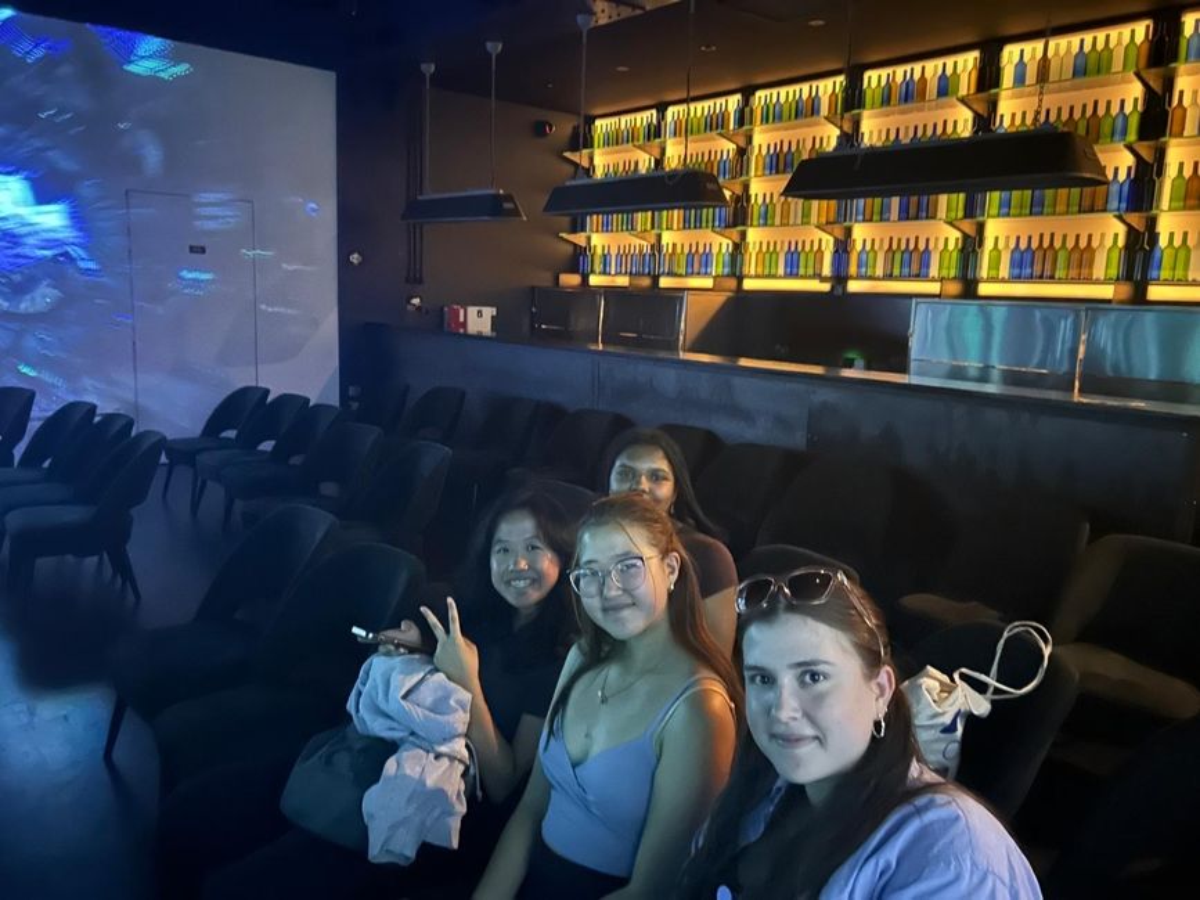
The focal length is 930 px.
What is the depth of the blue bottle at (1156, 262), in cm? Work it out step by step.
Endpoints: (1157, 238), (1153, 281)
Actual size: about 24.5 cm
Size in pixels = sqrt((1157 - 1153)^2 + (281 - 238)^2) = 43 px
Depth = focal length * actual size / size in pixels = 930 * 24.5 / 43 = 529.9 cm
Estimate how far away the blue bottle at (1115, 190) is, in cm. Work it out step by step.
Endpoints: (1118, 166), (1113, 212)
Actual size: about 27.3 cm
Size in pixels = sqrt((1118 - 1113)^2 + (212 - 166)^2) = 46 px
Depth = focal length * actual size / size in pixels = 930 * 27.3 / 46 = 551.9 cm
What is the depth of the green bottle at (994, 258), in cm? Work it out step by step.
Endpoints: (996, 236), (993, 279)
Actual size: about 28.3 cm
Size in pixels = sqrt((996 - 993)^2 + (279 - 236)^2) = 43 px
Depth = focal length * actual size / size in pixels = 930 * 28.3 / 43 = 612.1 cm
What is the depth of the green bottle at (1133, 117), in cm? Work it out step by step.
Endpoints: (1134, 98), (1131, 141)
Actual size: about 25.4 cm
Size in pixels = sqrt((1134 - 1131)^2 + (141 - 98)^2) = 43 px
Depth = focal length * actual size / size in pixels = 930 * 25.4 / 43 = 549.3 cm
